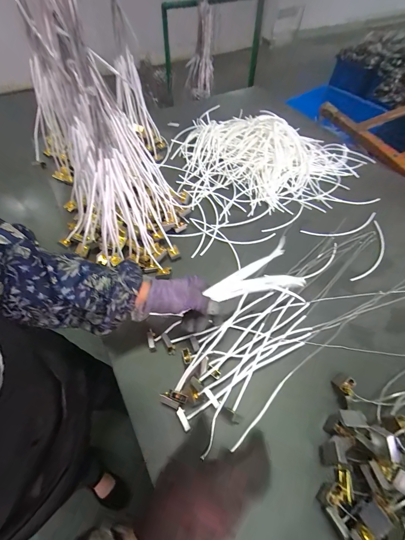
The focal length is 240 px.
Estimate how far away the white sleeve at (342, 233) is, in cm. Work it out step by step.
Endpoints: (300, 232), (375, 214)
Actual span ≈ 20.9 cm
Apparent span = √((375 − 300)² + (232 − 214)²) = 77 px
Depth = focal length × actual span / apparent span = 240 × 20.9 / 77 = 65.1 cm
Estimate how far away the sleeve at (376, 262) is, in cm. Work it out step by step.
Endpoints: (376, 220), (351, 281)
Actual span ≈ 16.7 cm
Apparent span = √((376 − 351)² + (281 − 220)²) = 66 px
Depth = focal length × actual span / apparent span = 240 × 16.7 / 66 = 60.7 cm
